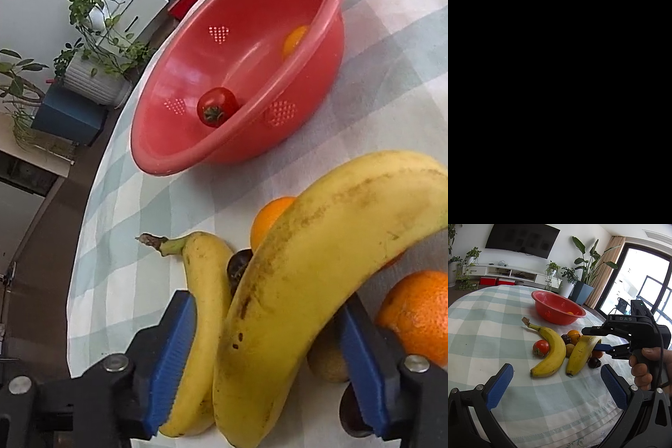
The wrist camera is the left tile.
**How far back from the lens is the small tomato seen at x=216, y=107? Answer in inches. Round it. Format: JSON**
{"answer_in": 10}

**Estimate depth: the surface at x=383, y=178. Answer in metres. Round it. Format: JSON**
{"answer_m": 0.09}

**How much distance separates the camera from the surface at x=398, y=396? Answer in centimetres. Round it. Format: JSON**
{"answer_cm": 7}

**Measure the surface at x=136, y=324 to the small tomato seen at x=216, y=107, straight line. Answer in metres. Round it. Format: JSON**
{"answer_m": 0.19}

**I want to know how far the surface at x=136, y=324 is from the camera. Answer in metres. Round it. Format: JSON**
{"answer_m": 0.28}

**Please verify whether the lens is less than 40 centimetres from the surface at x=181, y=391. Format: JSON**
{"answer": true}

